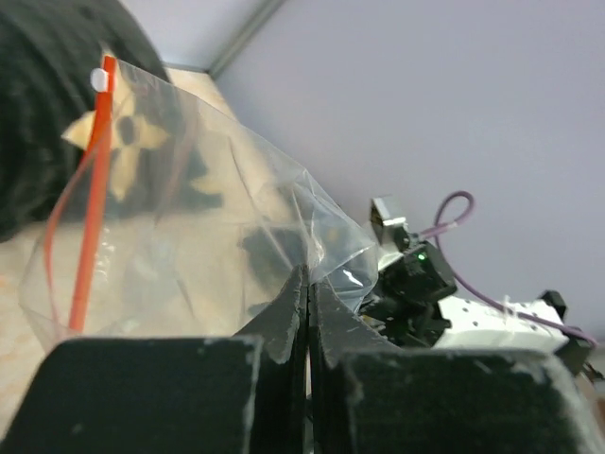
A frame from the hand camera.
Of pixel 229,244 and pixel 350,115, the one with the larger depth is pixel 350,115.
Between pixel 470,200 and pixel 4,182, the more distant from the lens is pixel 470,200.
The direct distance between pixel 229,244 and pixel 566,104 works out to 0.74m.
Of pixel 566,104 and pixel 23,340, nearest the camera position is pixel 23,340.
